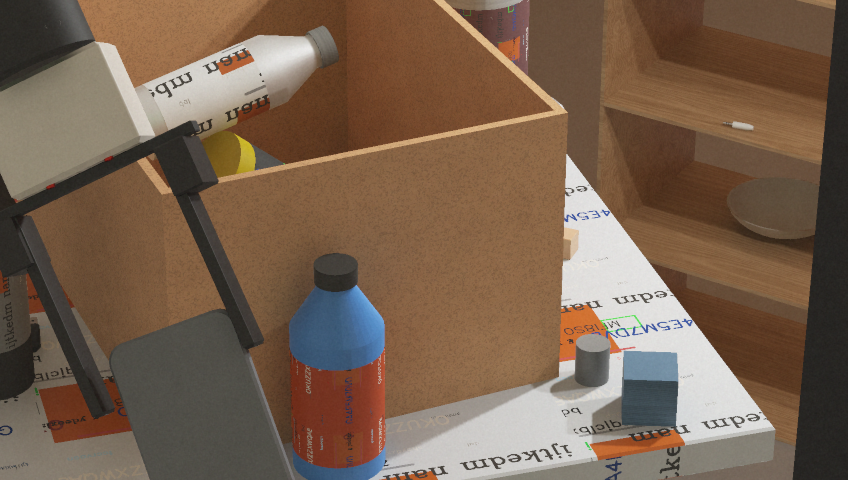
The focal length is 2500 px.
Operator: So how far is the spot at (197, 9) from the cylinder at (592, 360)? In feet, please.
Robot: 1.5 ft.
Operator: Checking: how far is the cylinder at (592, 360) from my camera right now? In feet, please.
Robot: 6.0 ft.
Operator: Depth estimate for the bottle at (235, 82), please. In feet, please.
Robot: 6.1 ft.
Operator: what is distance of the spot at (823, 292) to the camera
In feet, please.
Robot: 7.9 ft.
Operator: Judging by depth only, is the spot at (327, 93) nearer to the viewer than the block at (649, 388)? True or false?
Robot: False.
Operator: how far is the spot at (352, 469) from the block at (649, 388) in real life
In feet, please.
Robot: 0.7 ft.
